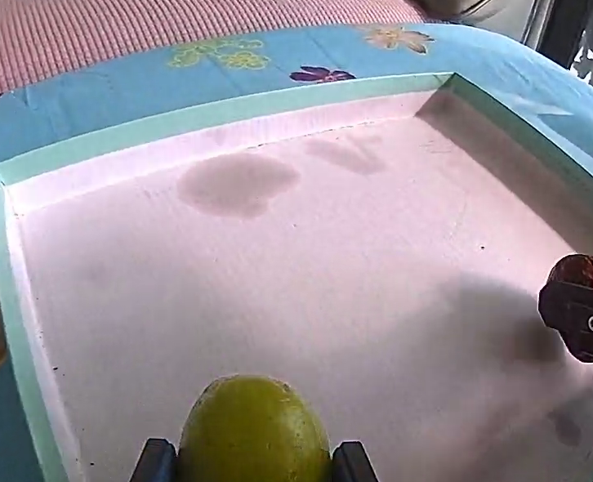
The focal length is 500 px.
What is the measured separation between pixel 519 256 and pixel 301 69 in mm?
213

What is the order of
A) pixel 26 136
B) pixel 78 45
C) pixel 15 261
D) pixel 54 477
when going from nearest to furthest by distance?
pixel 54 477 < pixel 15 261 < pixel 26 136 < pixel 78 45

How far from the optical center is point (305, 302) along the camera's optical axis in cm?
20.1

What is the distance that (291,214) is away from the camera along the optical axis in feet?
0.785

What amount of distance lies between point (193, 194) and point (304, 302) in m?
0.083

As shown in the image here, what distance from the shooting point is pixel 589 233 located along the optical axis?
10.41 inches

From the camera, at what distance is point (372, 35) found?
0.440 metres

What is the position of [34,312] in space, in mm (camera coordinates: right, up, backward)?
(-105, -26, -181)

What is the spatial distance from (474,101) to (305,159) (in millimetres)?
136

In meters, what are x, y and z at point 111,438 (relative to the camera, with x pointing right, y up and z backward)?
(-0.061, -0.065, -0.149)

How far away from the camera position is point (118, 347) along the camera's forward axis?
175 millimetres

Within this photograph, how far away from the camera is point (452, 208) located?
0.259 m

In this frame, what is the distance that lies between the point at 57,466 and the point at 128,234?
121mm

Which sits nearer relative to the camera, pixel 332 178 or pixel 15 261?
pixel 15 261

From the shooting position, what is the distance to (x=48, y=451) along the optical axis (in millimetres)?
118

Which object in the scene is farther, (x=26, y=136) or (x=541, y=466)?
(x=26, y=136)

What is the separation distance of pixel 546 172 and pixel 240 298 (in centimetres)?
21.0

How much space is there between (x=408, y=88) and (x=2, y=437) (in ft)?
0.981

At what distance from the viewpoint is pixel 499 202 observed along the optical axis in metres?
0.271

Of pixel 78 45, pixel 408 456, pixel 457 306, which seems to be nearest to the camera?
pixel 408 456

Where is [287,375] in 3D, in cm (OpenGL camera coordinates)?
(-0.3, -4.8, -17.6)

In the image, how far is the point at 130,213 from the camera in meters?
0.229

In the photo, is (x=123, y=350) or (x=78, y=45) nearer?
(x=123, y=350)
